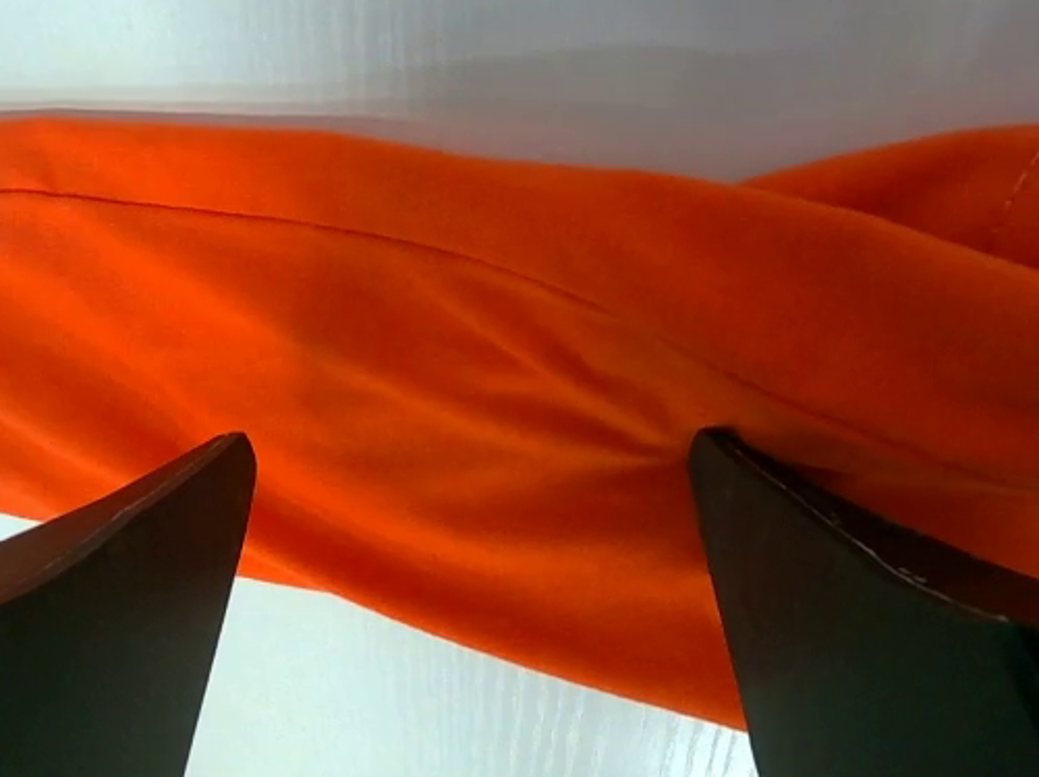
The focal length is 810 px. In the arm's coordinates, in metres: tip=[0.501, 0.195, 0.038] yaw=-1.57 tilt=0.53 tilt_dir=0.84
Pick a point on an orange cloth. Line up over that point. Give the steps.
Orange cloth: at (471, 357)
Where the gripper would land: (474, 441)
Error right in the picture ≈ -0.001 m
Error up in the picture ≈ 0.017 m
Picture right, in the arm's axes = (cos(yaw), sin(yaw)) = (cos(-1.57), sin(-1.57)) = (0.001, -1.000)
Picture up, in the arm's axes = (-sin(yaw), cos(yaw)) = (1.000, 0.001)
Move = error right × picture right + error up × picture up = -0.001 × (0.001, -1.000) + 0.017 × (1.000, 0.001) = (0.017, 0.001) m
Target = tip + move = (0.501, 0.195) + (0.017, 0.001) = (0.518, 0.196) m
Length of the move = √(0.017² + 0.001²) = 0.017 m
Lined up to begin with (within 0.02 m)? 0.017 < 0.02, so yes
